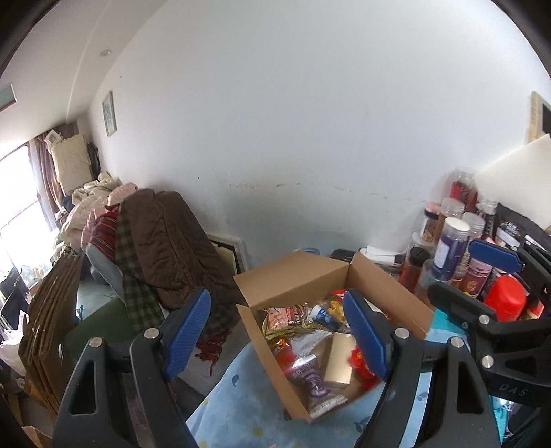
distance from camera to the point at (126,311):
72.6 cm
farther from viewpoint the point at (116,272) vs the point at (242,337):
The point at (242,337)
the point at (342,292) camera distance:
42.9 cm
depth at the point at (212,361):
62.7 cm
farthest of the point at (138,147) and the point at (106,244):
The point at (138,147)
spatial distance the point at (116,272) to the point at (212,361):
45.0 cm
